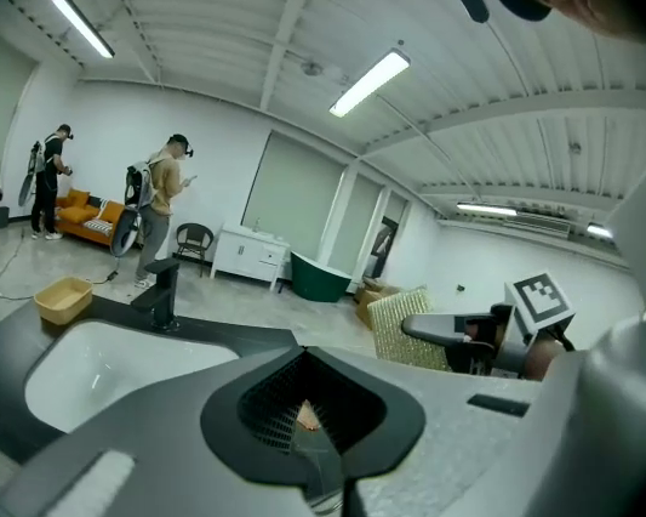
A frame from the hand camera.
depth of the spot at (x=315, y=245)
(A) 3.67 m
(B) 1.74 m
(A)
Estimate depth: the spot at (x=359, y=306).
(A) 1.58 m
(B) 3.09 m
(C) 6.02 m
(B)
Please determine how far apart the spot at (x=203, y=158) and the spot at (x=400, y=232) are.
(A) 2.33 m
(B) 0.63 m
(C) 4.50 m
(D) 1.21 m
(C)
How far off is the spot at (x=201, y=260) from whoever took this picture?
(A) 1.54 m
(B) 2.45 m
(B)
Is distance camera to the spot at (x=445, y=279) smaller than 3 m?
(A) Yes
(B) No
(B)
